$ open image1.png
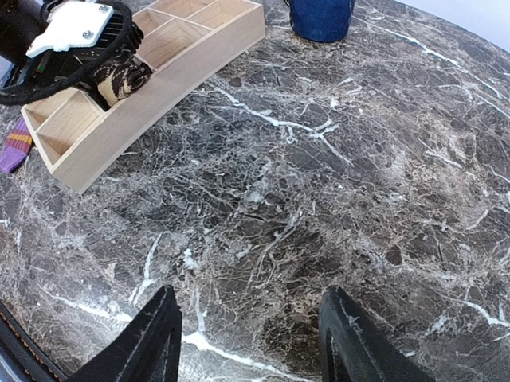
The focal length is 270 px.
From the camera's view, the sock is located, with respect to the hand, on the left.
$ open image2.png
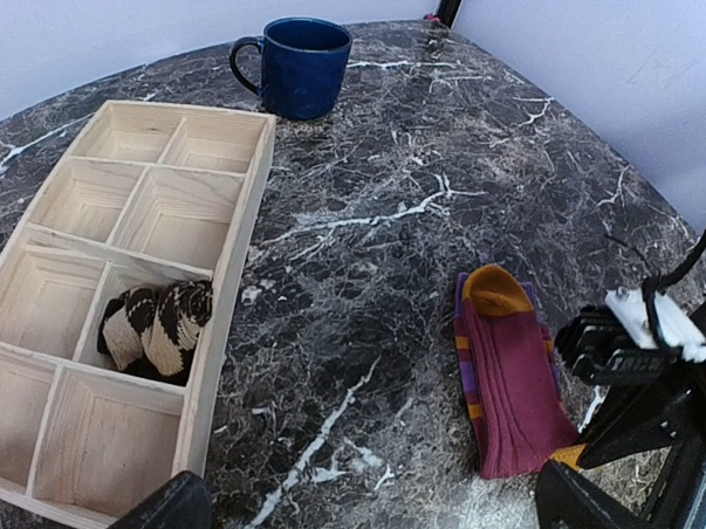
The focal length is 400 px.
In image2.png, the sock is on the right.
